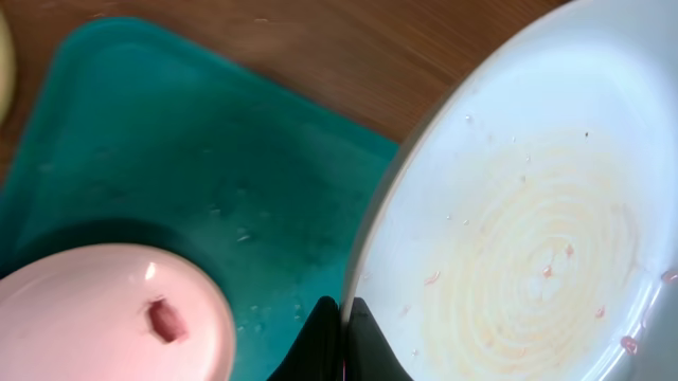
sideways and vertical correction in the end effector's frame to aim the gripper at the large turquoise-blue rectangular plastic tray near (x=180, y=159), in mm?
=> 131 mm to the left, 28 mm down
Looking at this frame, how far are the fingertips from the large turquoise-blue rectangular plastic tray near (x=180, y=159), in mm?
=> 235 mm
